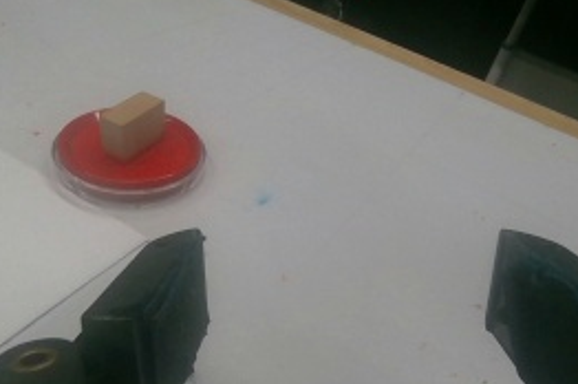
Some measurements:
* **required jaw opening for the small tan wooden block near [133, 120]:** 1.0 inches
